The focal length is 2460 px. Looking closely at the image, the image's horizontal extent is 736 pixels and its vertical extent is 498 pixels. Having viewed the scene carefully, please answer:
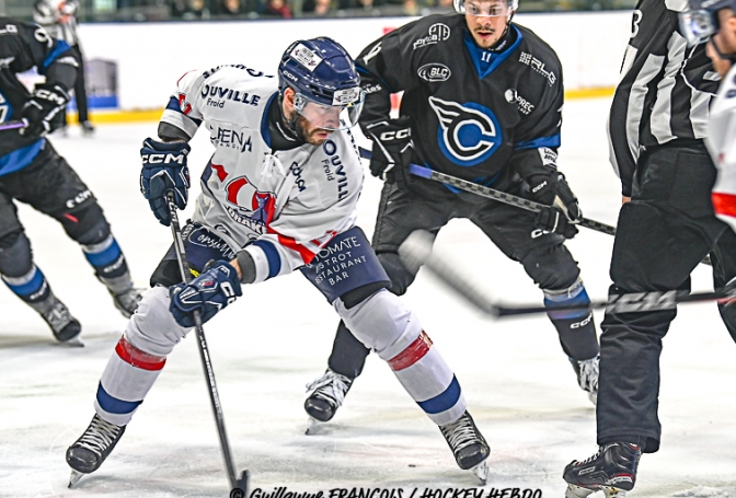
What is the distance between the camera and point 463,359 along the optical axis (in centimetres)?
772

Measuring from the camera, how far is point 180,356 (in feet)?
25.7

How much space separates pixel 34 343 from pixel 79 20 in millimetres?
11474

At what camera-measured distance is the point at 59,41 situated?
8.50 metres

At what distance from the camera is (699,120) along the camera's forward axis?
16.5 feet

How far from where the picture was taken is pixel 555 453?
19.5 ft

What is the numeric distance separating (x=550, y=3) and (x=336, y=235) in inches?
668

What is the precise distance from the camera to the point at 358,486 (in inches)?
217

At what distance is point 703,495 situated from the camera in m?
5.32

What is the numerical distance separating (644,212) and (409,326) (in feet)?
2.25

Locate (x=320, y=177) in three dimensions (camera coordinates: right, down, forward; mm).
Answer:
(-103, -153, 5313)

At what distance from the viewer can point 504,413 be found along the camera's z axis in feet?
21.7

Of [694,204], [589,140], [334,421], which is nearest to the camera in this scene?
[694,204]

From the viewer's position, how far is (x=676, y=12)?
5014mm

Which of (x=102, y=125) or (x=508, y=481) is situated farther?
(x=102, y=125)

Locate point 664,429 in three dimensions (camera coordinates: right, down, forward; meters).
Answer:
(0.75, 0.46, 6.27)

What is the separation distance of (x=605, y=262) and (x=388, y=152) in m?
3.89

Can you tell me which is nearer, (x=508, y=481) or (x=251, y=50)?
(x=508, y=481)

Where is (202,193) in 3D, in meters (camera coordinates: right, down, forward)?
(-0.40, -0.13, 5.91)

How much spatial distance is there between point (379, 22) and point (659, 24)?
52.2 feet

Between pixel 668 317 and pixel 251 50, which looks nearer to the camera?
pixel 668 317

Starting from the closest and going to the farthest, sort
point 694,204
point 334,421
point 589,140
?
1. point 694,204
2. point 334,421
3. point 589,140

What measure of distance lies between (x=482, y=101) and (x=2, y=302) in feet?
11.2
